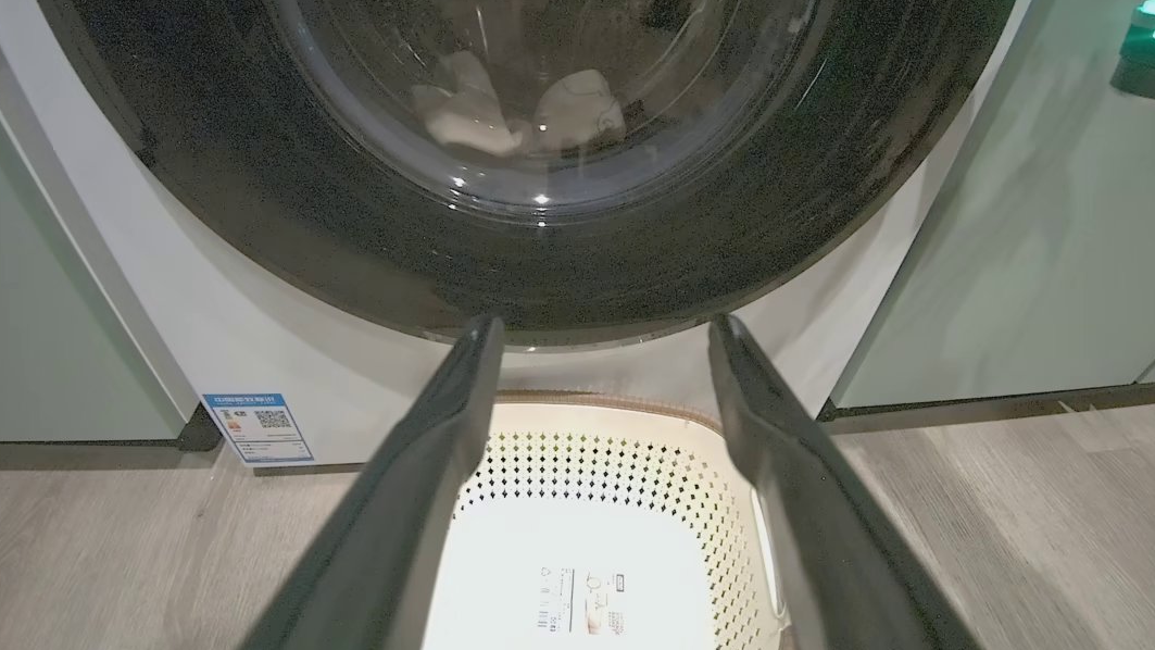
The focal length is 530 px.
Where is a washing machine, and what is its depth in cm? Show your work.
Pixel: (365, 128)
Edges: (32, 169), (946, 169)
Size in the image = 946 - 32 = 914 px
True size ≈ 64.0 cm
Distance from the camera = focal length * true size / size in the image = 530 * 64.0 / 914 = 37.1 cm
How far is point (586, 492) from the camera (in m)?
0.53
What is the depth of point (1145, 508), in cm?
59.5
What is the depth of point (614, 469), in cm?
51.6
